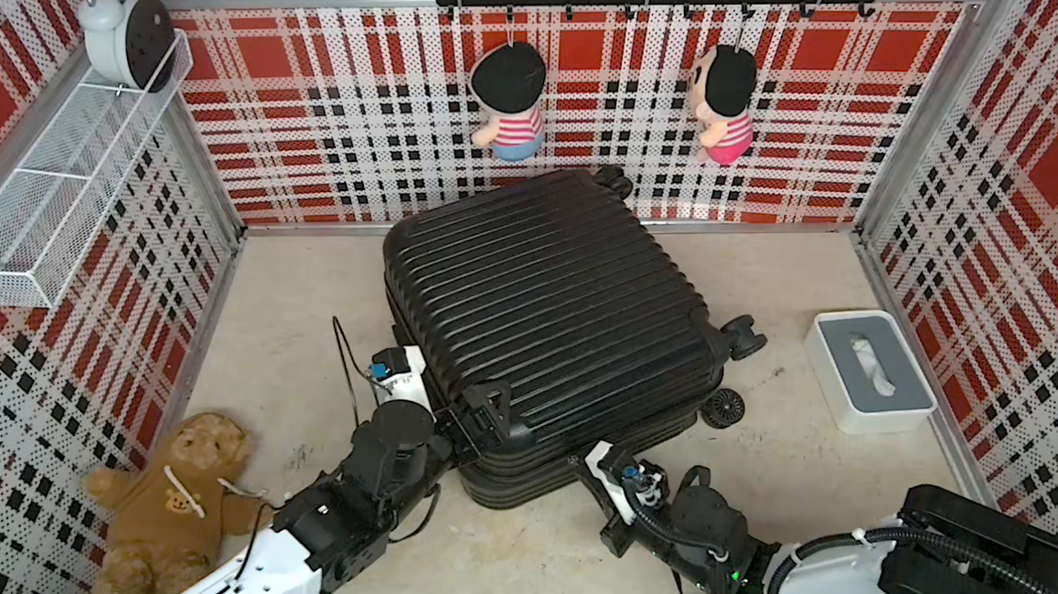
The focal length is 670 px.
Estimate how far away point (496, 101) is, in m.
0.97
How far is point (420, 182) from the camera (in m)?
1.23
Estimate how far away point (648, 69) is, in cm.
104.7
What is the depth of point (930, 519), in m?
0.52
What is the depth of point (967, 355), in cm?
101.2
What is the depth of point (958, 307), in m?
1.03
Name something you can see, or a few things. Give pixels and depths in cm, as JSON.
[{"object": "doll with blue shorts", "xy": [506, 78], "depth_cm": 93.9}, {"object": "doll with pink skirt", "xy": [725, 80], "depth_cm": 97.6}]
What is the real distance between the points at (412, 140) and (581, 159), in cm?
29.7
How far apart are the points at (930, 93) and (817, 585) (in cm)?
82.7
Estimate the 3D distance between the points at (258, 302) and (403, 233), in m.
0.37
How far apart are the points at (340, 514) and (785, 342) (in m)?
0.77
